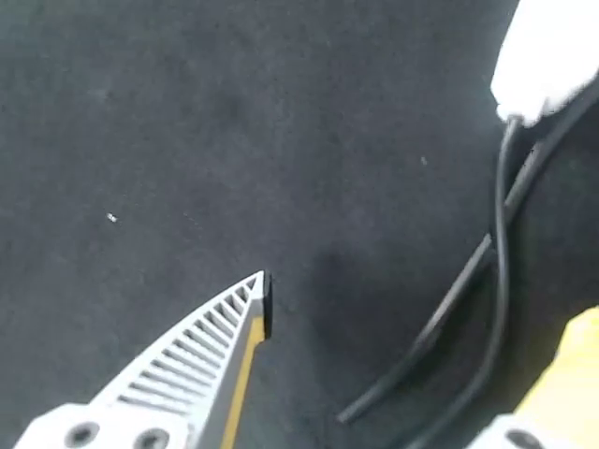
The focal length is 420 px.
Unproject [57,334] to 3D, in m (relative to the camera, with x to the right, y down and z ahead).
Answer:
(-0.092, 0.046, 0.170)

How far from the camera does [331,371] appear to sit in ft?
0.454

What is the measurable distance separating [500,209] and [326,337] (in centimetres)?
6.7

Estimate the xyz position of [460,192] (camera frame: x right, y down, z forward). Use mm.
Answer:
(54, -9, 134)

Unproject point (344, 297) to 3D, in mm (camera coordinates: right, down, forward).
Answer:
(18, 26, 140)

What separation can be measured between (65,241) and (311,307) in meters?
0.106

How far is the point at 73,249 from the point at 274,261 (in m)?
0.086

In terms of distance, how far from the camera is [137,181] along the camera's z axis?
0.555 ft

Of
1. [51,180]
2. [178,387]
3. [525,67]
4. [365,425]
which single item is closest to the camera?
[178,387]

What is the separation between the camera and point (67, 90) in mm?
184

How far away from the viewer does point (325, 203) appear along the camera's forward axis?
146 mm

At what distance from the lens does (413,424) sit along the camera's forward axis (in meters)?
0.129

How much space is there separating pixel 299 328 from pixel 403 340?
0.110ft

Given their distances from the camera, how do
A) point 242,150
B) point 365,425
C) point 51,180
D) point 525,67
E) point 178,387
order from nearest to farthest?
point 178,387
point 525,67
point 365,425
point 242,150
point 51,180

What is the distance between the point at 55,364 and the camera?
169mm

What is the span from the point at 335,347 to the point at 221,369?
0.058 m

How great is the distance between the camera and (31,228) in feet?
0.592

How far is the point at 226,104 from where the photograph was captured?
162mm

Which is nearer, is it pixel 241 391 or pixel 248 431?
pixel 241 391

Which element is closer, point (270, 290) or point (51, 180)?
point (270, 290)

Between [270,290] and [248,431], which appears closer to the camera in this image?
[270,290]

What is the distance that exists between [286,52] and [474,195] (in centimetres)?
8.3

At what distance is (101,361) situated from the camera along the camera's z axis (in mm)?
163
